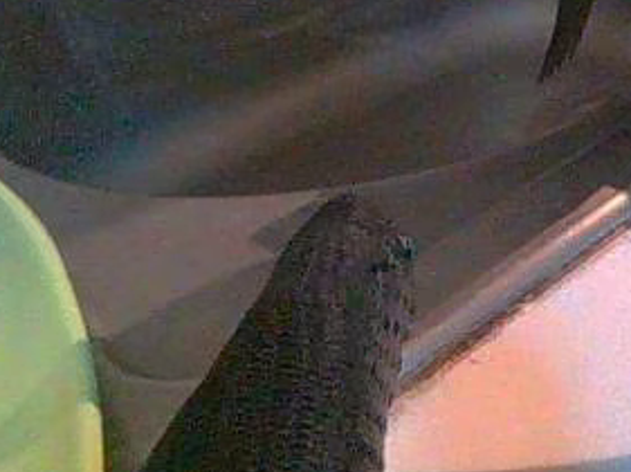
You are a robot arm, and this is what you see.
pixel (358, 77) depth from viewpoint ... 58.7 centimeters
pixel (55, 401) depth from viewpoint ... 13.6 centimeters
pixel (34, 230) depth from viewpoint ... 16.8 centimeters
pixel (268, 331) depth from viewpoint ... 7.7 centimeters
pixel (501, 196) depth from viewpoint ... 17.1 centimeters
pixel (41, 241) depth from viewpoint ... 16.5 centimeters
